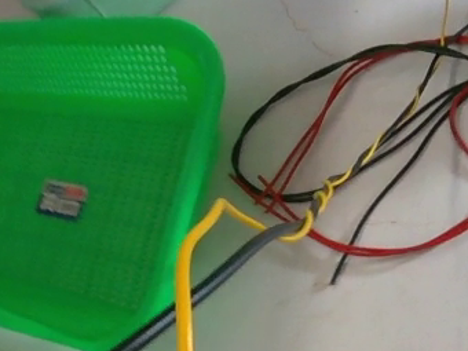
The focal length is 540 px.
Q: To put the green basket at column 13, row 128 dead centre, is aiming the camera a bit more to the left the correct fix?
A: Yes
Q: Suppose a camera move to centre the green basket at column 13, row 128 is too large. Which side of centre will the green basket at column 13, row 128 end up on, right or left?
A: Right
